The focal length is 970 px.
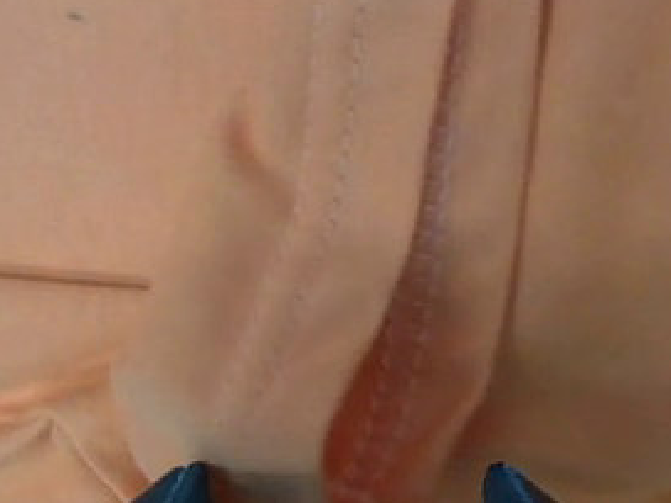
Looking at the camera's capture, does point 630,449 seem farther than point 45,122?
No

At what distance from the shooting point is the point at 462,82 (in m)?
0.147

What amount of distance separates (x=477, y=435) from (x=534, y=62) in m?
0.062

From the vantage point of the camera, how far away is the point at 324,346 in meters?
0.150

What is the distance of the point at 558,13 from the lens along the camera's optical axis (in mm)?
145

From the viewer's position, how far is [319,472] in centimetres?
14.7

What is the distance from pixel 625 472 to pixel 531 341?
2.7cm

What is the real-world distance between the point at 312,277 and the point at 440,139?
2.9 cm

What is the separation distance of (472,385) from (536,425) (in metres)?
0.016

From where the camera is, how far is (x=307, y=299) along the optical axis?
0.497ft

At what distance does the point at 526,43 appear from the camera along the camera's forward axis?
14.4 cm

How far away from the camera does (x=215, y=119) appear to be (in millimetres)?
170

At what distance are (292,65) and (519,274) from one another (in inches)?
1.93

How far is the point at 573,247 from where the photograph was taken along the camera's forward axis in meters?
0.149

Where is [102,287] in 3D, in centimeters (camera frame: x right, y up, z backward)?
(-4.5, -0.7, -18.9)

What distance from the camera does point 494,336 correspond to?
0.500ft

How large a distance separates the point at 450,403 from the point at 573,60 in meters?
0.055

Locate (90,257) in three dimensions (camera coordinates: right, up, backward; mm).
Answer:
(-47, -2, -188)

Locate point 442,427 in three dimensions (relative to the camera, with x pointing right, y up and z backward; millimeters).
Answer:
(17, -29, -156)

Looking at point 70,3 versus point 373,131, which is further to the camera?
point 70,3
